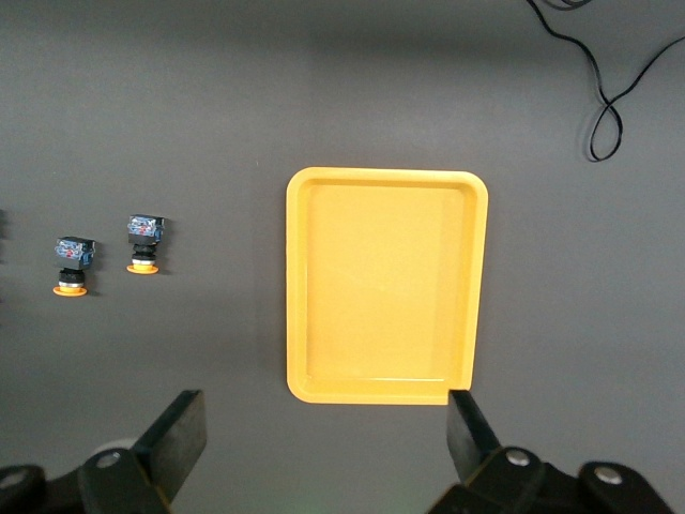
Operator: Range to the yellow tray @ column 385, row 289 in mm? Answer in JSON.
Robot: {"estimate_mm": 595}
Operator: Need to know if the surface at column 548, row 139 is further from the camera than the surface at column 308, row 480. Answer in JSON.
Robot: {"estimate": false}
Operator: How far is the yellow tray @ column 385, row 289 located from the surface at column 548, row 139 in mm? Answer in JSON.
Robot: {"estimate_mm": 302}
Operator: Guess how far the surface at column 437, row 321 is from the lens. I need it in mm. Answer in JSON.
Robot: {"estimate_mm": 606}
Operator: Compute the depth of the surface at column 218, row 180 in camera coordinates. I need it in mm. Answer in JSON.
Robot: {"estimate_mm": 567}
